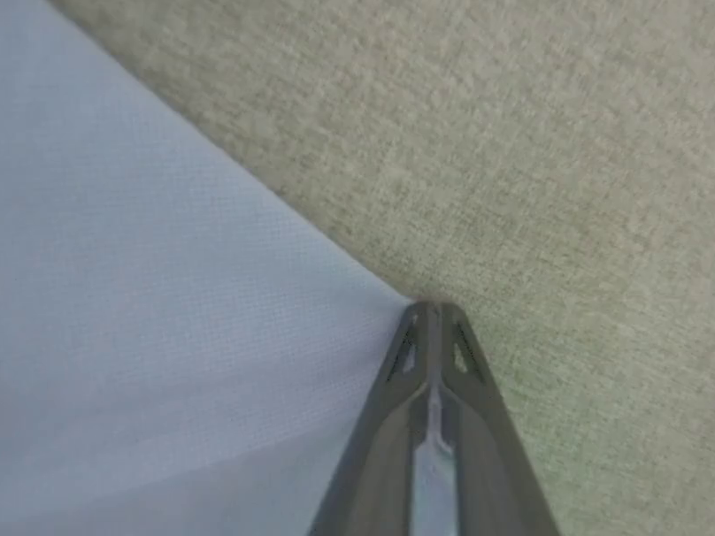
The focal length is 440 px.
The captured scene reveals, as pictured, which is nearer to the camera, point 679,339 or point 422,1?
point 422,1

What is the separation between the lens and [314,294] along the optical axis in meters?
0.083

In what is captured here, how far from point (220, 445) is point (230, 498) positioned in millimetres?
11

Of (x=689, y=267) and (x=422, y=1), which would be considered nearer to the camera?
(x=422, y=1)

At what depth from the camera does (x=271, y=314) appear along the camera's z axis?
82 mm

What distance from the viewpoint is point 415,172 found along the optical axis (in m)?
0.085

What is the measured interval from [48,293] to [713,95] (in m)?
0.151

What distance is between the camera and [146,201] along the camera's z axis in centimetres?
7.6

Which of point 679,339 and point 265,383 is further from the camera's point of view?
point 679,339

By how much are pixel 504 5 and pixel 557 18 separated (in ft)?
0.043

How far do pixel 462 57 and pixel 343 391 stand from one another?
7.0cm

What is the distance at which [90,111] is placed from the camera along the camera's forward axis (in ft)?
0.236

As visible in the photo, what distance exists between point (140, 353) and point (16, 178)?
0.032 m

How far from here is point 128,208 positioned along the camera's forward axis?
0.075 meters

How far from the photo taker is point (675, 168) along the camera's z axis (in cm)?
9.8

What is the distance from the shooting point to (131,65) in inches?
2.91

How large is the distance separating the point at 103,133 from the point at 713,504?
0.180 metres

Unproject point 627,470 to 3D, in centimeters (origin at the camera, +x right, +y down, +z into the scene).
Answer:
(7.1, 5.4, 10.6)

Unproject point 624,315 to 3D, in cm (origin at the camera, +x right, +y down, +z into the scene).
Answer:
(6.6, 1.2, 9.9)

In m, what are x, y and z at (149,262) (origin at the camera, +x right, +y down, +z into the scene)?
(-0.033, -0.001, 0.077)

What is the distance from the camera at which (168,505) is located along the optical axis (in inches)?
3.28
